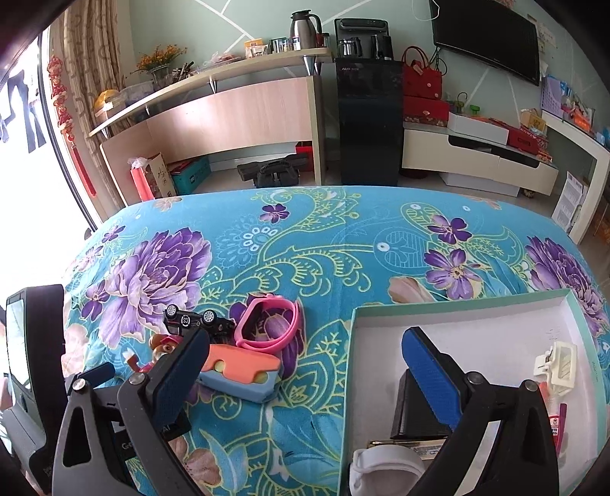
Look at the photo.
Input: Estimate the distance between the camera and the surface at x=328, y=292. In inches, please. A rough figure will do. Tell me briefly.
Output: Depth: 9 inches.
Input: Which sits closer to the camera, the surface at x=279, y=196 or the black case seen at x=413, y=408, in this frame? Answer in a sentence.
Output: The black case seen at x=413, y=408 sits closer.
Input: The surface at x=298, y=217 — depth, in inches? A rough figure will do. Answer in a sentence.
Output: The surface at x=298, y=217 sits about 12 inches away.
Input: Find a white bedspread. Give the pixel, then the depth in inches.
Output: I can't tell, because I don't see any white bedspread.
